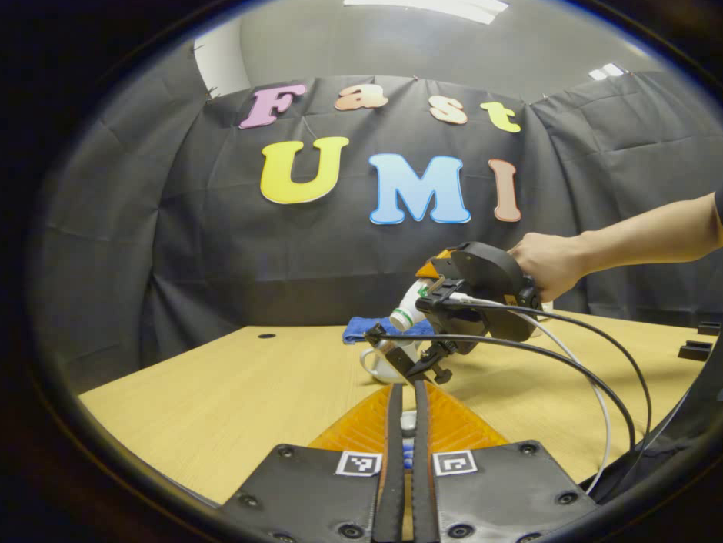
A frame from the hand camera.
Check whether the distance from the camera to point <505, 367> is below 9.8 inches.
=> No
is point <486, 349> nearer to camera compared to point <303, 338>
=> Yes
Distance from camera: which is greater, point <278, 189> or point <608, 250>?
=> Looks like point <278, 189>.
